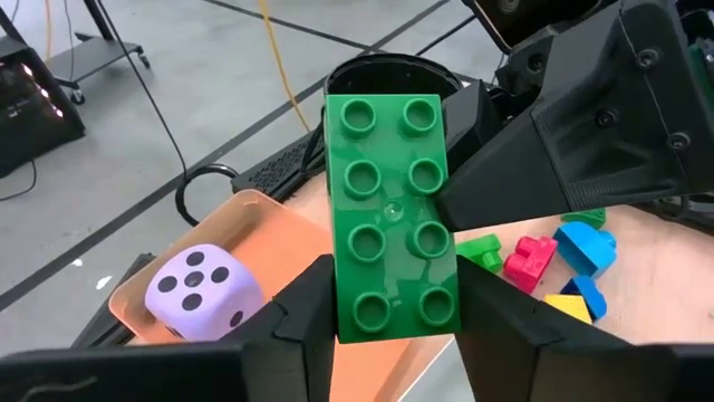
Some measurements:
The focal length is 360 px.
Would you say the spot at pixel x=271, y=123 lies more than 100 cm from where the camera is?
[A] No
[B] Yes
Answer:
[B]
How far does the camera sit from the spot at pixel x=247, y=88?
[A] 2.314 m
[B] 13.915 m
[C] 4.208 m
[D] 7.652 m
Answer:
[A]
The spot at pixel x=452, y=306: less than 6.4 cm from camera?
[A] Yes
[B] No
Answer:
[B]
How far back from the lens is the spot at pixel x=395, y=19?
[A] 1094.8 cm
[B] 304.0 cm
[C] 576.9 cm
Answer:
[B]
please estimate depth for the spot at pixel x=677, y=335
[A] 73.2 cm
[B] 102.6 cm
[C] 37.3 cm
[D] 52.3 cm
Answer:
[C]
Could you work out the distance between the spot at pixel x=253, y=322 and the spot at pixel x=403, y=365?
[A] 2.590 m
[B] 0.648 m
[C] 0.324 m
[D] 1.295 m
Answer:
[C]
